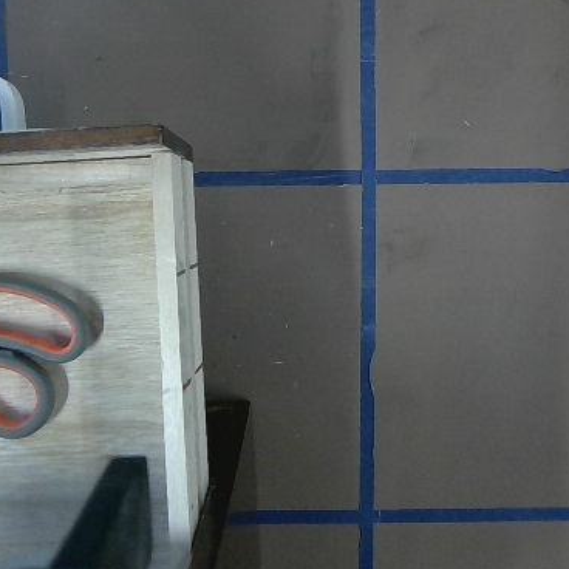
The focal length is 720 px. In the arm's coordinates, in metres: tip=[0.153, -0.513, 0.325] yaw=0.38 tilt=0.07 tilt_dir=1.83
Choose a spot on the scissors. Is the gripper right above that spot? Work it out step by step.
Scissors: pixel (2, 331)
Where the gripper would land: (328, 275)
Offset right in the picture ~ -0.169 m
Offset up in the picture ~ -0.008 m
Picture right, in the arm's axes = (cos(yaw), sin(yaw)) = (cos(0.38), sin(0.38)) = (0.929, 0.371)
Picture up, in the arm's axes = (-sin(yaw), cos(yaw)) = (-0.371, 0.929)
Move = offset right * picture right + offset up * picture up = -0.169 * (0.929, 0.371) + (-0.008) * (-0.371, 0.929) = (-0.154, -0.070) m
Target = tip + move = (0.153, -0.513) + (-0.154, -0.070) = (-0.001, -0.583) m
Length of the move = sqrt((-0.154)**2 + (-0.070)**2) = 0.169 m
Lined up (within 0.02 m)? 0.169 >= 0.02, so no
